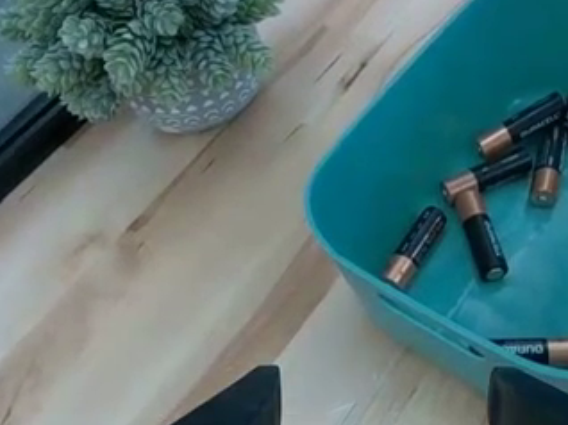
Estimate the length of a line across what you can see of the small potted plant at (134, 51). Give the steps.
Physical size ≈ 12.9 cm
Edge pixels: (18, 51), (268, 51)
Size in pixels = 268 − 18 = 250 px
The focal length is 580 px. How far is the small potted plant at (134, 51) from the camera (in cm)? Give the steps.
Distance from the camera = focal length × physical size / size in pixels = 580 × 12.9 / 250 = 29.9 cm
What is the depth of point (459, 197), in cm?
30.2
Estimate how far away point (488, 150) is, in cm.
31.6
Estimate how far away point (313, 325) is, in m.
0.296
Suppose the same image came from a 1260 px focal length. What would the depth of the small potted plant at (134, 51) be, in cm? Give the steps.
Distance from the camera = focal length × physical size / size in pixels = 1260 × 12.9 / 250 = 65.0 cm
